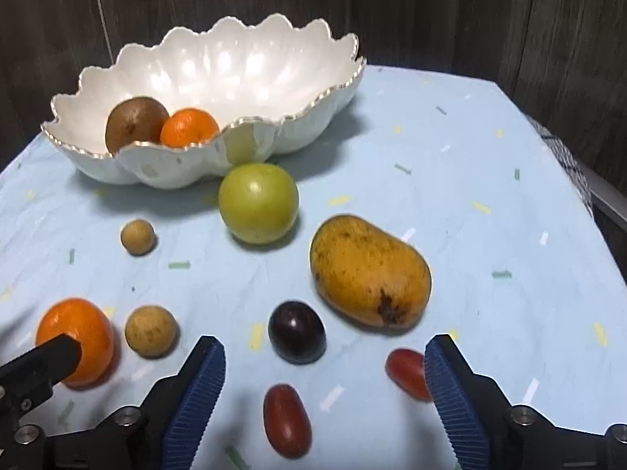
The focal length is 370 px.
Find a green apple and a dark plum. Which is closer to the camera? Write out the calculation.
Green apple: at (259, 204), depth ≈ 20.0 cm
Dark plum: at (296, 332), depth ≈ 16.1 cm
Compare the depths: 16.1 < 20.0
Answer: dark plum
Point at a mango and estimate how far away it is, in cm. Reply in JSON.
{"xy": [370, 270], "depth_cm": 16.6}
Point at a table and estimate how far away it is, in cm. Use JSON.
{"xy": [532, 201], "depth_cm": 24.3}
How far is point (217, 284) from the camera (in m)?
0.206
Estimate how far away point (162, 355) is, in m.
0.173
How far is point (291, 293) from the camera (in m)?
0.201
